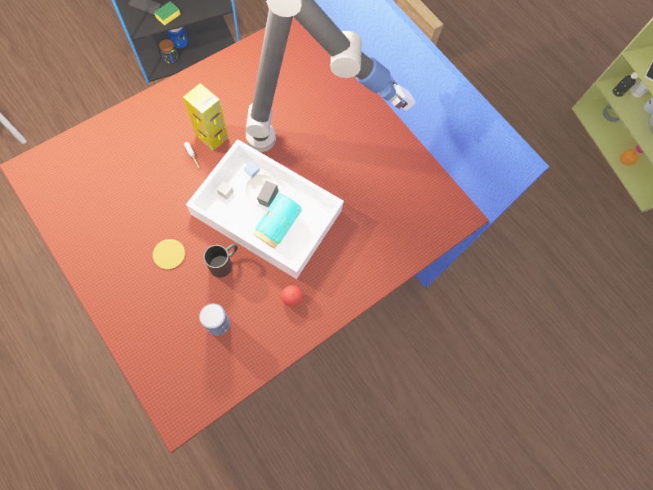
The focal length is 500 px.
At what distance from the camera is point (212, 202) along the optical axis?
1.528 metres

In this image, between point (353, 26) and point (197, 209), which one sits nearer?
point (197, 209)

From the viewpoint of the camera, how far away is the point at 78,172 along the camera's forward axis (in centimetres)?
153.5

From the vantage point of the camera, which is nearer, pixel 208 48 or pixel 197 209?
pixel 197 209

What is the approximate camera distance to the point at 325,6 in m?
1.674

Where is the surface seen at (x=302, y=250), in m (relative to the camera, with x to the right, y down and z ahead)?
(-0.072, 0.016, 1.495)

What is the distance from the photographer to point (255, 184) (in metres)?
1.551

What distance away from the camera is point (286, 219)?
1.427 metres

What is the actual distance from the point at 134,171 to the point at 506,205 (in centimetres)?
113.5

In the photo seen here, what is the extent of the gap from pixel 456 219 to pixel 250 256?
0.651m

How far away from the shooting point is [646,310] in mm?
2382

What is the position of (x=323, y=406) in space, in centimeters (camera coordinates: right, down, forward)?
(-1.2, 69.4, 214.1)

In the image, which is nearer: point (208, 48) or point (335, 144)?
point (335, 144)

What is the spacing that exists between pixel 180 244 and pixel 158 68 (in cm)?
157.1

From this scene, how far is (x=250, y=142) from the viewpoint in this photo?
1.570 m

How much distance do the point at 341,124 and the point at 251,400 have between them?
1225mm

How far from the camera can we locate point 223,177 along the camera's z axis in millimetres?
1549
